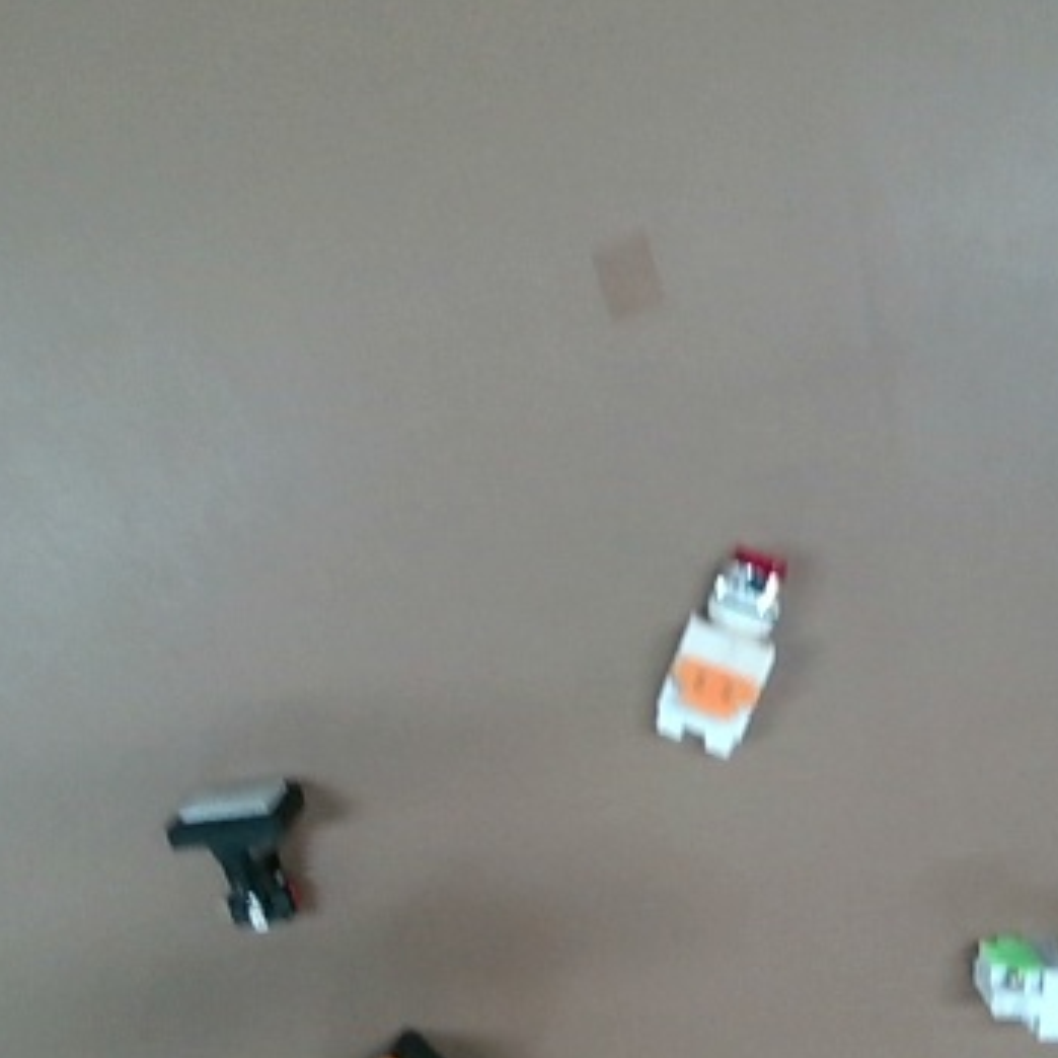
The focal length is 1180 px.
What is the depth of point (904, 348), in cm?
47.2
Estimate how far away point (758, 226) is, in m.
0.466
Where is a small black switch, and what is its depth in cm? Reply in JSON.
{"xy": [238, 852], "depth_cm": 49.9}
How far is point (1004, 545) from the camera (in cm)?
48.5
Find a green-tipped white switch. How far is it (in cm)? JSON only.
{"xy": [1056, 983], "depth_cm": 48.7}
